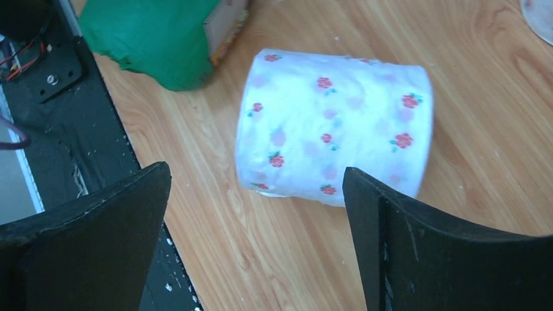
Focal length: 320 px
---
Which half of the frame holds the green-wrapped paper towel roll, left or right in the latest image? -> left
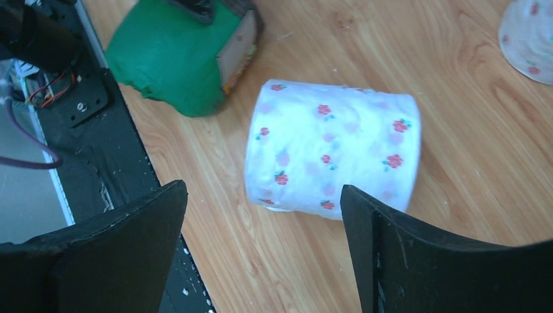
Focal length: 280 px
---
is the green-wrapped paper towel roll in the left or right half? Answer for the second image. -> left
